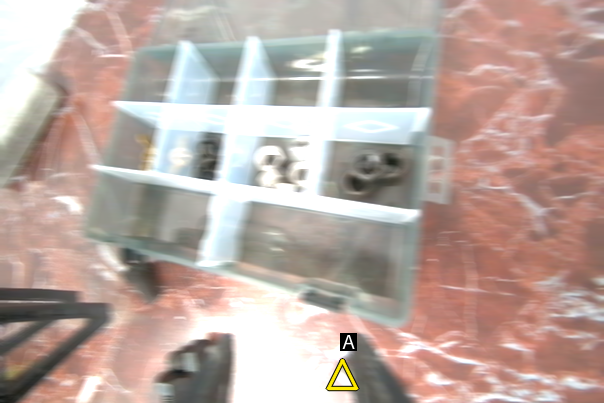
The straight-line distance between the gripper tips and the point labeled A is 142 mm.
